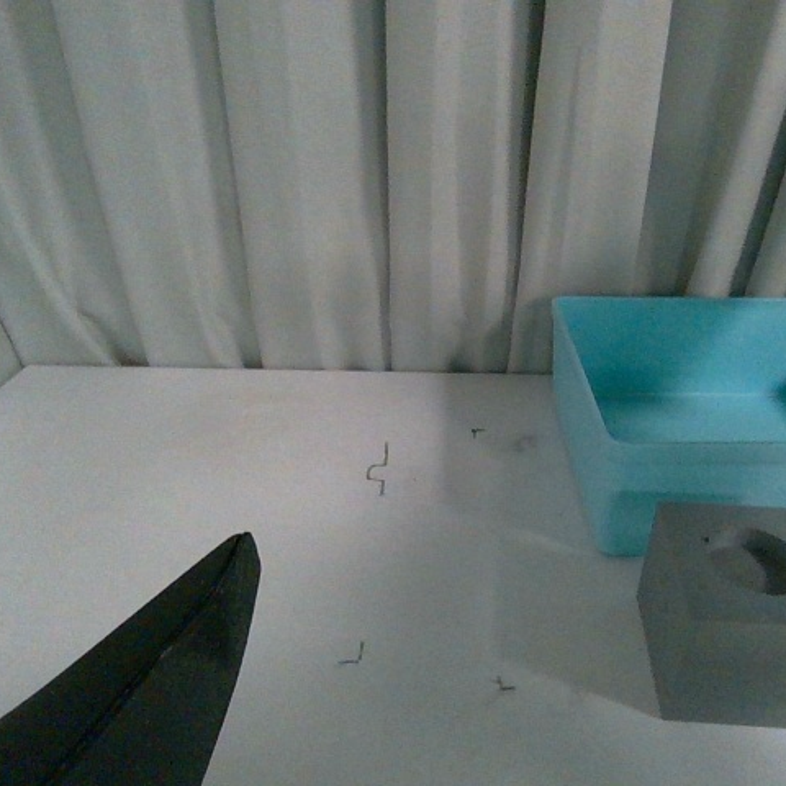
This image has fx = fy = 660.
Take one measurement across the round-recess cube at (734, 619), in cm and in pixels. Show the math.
Actual span: about 11.7 cm
Edges: (734, 506), (734, 724)
Apparent span = 724 - 506 = 218 px
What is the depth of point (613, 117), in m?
0.526
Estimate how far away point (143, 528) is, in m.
0.483
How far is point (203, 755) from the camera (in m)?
0.084
